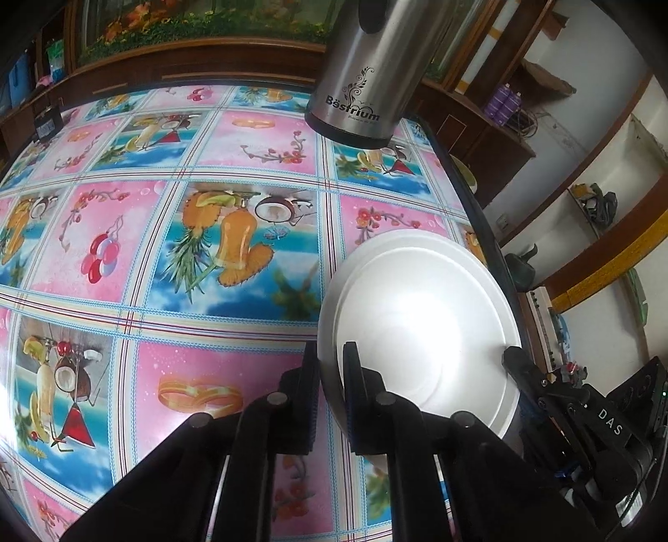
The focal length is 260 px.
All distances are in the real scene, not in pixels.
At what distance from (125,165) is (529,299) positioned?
125.7cm

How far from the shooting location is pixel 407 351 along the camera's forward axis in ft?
0.54

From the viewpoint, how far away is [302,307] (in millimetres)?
175

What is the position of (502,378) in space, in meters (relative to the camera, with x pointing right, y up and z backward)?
(0.121, -0.068, -0.142)

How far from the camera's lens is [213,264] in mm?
170

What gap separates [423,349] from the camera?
17.0 cm

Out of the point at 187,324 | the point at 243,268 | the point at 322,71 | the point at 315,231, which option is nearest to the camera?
the point at 187,324

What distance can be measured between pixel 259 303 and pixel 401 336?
0.10m

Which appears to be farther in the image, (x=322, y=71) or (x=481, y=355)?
(x=322, y=71)

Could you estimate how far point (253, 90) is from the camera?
1.021 ft

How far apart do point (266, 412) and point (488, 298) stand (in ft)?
0.55

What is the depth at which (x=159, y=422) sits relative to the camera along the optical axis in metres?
0.11

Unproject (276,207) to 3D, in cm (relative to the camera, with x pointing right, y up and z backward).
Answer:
(-4.7, 6.4, -21.0)

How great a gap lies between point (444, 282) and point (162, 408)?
0.20m

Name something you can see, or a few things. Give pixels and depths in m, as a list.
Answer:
- fruit-patterned tablecloth (167, 250): 0.163 m
- steel vacuum flask (368, 71): 0.207 m
- white plate (418, 325): 0.172 m

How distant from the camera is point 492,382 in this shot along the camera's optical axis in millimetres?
145

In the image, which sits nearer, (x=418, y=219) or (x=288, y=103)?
(x=418, y=219)

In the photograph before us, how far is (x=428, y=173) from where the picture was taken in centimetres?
31.4
